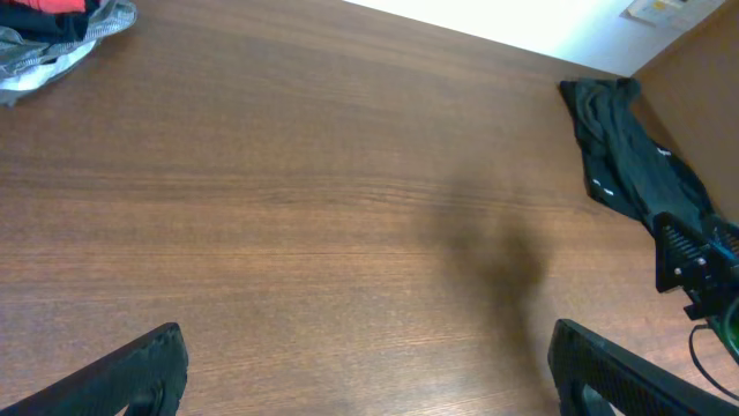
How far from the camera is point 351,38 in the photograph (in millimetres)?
619

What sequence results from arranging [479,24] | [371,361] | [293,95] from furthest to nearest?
[479,24] → [293,95] → [371,361]

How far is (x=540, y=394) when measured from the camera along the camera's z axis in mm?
432

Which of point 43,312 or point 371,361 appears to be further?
point 371,361

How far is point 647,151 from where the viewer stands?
777 millimetres

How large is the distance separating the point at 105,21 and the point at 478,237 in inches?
20.50

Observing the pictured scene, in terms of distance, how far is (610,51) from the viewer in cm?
90.5

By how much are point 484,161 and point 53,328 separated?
55.3 cm

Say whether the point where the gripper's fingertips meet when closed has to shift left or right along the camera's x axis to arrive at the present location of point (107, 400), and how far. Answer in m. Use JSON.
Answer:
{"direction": "left", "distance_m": 0.047}

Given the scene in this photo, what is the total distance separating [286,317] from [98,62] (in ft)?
1.182

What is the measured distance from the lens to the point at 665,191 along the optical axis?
72.0 centimetres

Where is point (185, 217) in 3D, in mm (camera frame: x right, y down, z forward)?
(-187, 9, 377)

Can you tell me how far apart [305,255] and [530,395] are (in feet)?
0.991

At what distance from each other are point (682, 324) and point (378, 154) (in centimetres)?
55.0

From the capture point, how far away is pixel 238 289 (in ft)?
1.192

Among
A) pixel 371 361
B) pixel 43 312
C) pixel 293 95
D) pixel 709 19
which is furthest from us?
pixel 709 19

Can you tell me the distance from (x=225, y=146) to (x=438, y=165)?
29.2cm

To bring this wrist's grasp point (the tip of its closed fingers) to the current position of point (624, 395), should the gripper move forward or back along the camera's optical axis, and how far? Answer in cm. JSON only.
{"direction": "back", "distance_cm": 2.7}

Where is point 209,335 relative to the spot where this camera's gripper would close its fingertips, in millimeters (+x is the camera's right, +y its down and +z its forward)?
(-144, 80, 240)

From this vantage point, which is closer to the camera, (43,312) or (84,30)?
(43,312)

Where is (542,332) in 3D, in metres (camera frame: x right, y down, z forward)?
(0.218, 0.157, 0.475)

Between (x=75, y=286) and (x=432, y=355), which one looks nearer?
(x=75, y=286)

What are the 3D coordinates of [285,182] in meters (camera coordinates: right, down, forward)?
(-0.100, -0.031, 0.440)

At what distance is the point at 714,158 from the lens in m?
0.853

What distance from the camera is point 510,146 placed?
640mm

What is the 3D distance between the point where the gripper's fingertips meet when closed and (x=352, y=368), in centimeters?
29.9

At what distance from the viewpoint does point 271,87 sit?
1.649 ft
